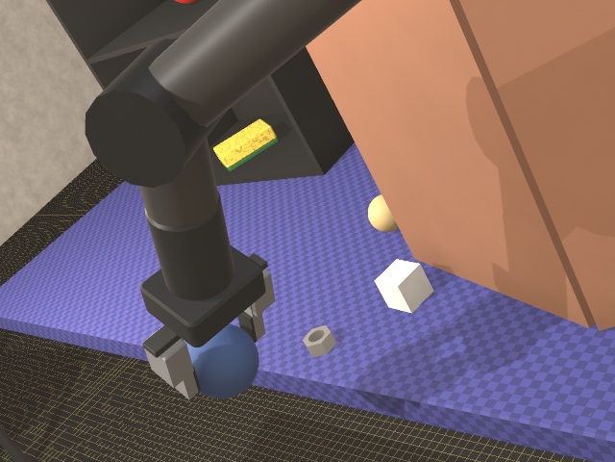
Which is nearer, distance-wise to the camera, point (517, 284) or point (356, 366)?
point (517, 284)

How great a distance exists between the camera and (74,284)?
49.26 inches

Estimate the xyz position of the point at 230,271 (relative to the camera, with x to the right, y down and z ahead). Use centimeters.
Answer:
(-5.1, 2.7, 59.4)

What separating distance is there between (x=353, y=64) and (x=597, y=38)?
0.735 ft

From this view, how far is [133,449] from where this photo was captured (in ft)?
7.21

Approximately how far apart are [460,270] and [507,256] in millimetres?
96

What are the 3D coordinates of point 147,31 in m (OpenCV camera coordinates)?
(-0.222, -0.277, 1.243)

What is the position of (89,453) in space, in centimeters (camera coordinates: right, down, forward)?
(-55.3, 56.6, 227.3)

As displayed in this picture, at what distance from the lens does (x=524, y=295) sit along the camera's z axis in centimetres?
73.8

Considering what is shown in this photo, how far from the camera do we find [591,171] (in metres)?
0.60

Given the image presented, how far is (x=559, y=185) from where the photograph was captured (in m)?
0.61

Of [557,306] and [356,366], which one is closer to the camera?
[557,306]

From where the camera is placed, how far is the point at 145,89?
0.47m

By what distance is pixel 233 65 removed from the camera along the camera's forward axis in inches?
17.97

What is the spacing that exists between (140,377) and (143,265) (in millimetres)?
1354

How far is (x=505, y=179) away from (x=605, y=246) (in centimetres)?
8.3

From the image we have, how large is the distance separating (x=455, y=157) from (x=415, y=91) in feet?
0.19

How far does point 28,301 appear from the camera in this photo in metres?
1.28

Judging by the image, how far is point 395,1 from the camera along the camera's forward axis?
24.28 inches

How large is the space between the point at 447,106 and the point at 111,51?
0.72 m
